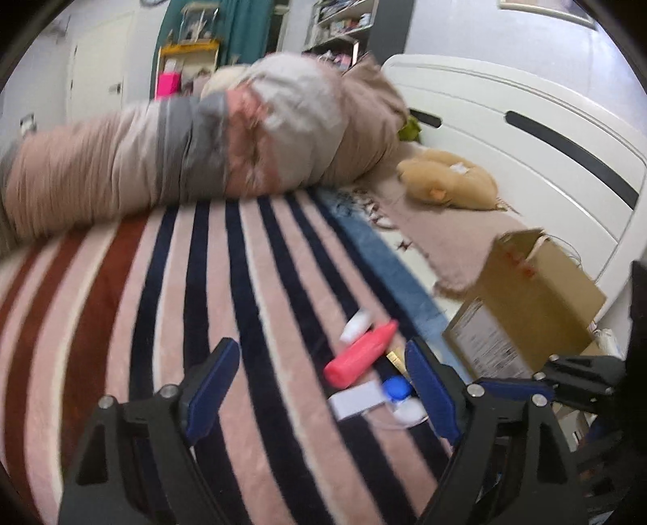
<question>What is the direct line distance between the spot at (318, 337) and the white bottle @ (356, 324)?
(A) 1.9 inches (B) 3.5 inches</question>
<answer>(A) 1.9 inches</answer>
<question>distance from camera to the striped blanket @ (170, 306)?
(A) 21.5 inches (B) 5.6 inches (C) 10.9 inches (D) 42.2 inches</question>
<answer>(C) 10.9 inches</answer>
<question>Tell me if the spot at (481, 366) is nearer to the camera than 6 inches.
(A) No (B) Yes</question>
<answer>(A) No</answer>
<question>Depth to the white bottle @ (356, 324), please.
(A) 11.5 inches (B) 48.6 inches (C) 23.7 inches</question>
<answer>(A) 11.5 inches</answer>
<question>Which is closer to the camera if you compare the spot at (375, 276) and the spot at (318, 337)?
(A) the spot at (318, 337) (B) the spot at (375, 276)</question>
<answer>(A) the spot at (318, 337)</answer>
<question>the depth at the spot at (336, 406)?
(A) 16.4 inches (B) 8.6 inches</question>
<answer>(B) 8.6 inches</answer>
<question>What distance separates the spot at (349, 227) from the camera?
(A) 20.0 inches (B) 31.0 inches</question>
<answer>(A) 20.0 inches</answer>
